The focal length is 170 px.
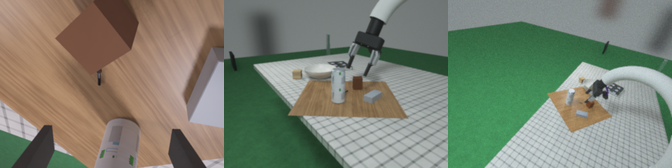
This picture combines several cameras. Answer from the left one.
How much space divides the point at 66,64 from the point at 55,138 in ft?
0.63

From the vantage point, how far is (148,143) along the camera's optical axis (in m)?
0.28

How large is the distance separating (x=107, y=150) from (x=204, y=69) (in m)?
0.15

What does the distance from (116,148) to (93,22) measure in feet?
0.52

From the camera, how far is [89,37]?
0.12m

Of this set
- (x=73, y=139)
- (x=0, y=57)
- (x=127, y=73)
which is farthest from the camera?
(x=73, y=139)

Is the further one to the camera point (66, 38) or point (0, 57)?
point (0, 57)

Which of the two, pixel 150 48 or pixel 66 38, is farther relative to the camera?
pixel 150 48

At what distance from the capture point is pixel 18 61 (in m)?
0.23

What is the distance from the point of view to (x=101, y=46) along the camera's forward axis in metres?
0.12

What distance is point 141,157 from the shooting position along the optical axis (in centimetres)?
31.5

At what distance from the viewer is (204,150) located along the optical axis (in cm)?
26.2

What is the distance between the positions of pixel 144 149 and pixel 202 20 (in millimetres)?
226

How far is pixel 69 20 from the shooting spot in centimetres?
17.6

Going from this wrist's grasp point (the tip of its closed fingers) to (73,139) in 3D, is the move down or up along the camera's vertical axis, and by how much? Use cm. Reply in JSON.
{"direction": "down", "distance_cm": 6.6}

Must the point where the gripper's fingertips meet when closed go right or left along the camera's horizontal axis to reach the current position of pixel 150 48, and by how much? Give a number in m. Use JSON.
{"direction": "right", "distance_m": 0.040}

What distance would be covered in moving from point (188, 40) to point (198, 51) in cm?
1.6

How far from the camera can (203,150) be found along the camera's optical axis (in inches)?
10.33

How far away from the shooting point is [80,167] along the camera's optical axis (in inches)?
74.57

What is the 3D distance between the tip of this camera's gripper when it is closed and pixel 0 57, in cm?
20.2

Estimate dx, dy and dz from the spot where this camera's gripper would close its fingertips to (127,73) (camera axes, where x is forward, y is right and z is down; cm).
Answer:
(7.9, 1.9, -5.3)

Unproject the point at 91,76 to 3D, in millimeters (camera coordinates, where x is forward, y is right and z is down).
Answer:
(218, -26, -10)

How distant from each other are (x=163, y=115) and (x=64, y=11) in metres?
0.18

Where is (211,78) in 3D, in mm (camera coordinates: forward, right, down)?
(153, 89, -5)

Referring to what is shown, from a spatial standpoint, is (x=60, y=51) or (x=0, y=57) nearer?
(x=60, y=51)

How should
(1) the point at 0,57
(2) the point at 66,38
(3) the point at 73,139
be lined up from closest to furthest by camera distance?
(2) the point at 66,38, (1) the point at 0,57, (3) the point at 73,139

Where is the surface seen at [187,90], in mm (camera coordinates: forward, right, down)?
(199, 88, 8)
